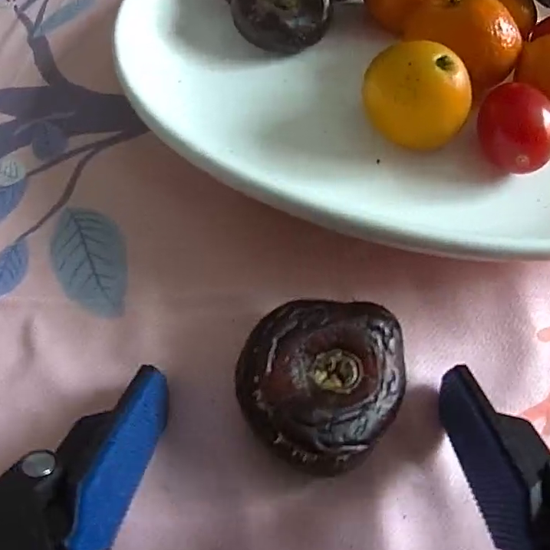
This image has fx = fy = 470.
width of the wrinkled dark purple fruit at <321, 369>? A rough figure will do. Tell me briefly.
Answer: Maybe 0.04 metres.
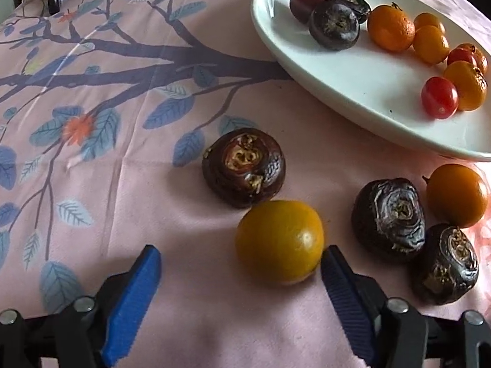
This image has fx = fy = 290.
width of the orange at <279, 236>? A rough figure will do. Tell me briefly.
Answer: Maybe 0.04 metres.
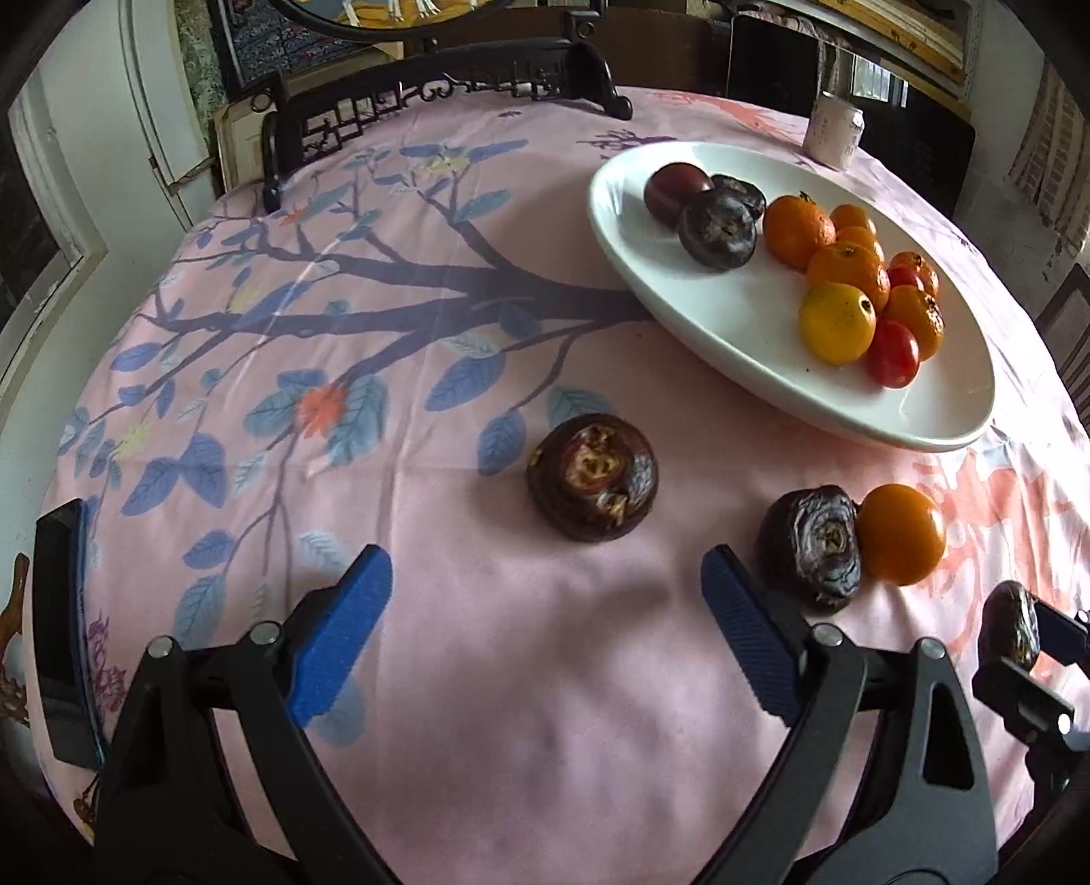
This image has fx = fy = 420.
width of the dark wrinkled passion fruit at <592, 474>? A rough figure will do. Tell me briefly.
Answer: Maybe 0.04 metres.
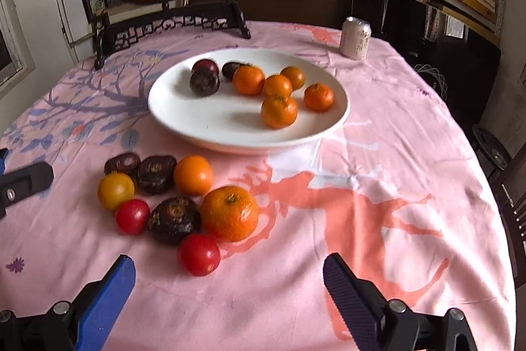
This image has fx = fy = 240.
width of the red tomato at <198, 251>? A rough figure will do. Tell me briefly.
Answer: Maybe 0.03 metres.
